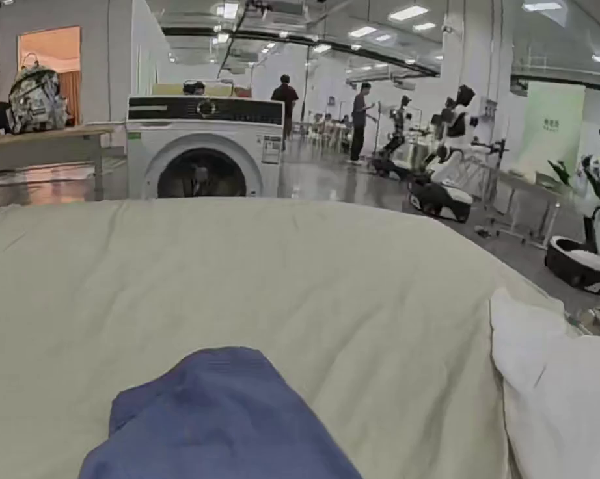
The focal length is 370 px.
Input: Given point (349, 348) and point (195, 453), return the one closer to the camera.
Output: Point (195, 453)
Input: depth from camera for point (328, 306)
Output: 44.8 cm
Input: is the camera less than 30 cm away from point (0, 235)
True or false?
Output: False
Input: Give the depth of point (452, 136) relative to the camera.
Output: 405.6 cm
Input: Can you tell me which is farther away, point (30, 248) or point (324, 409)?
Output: Point (30, 248)
